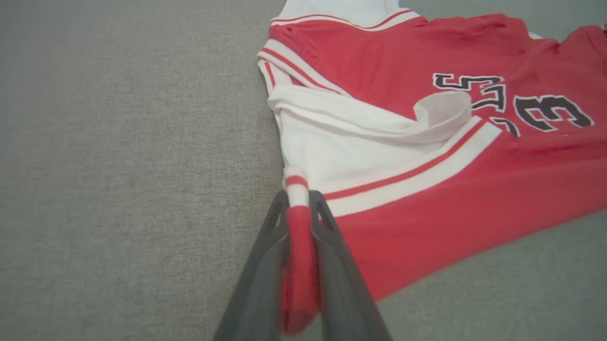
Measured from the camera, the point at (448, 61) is 8.1 in away.
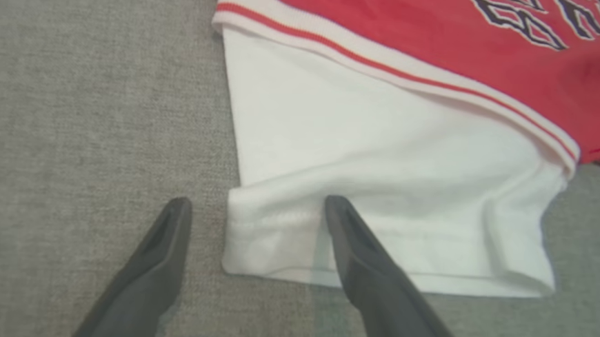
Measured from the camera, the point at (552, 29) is 7.9 in away.
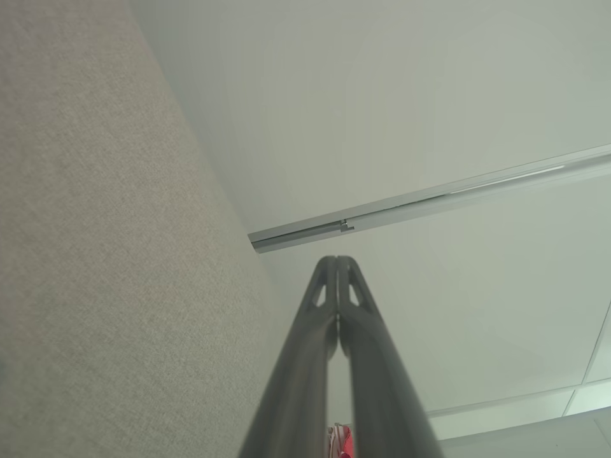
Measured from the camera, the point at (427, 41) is 18.0 in away.
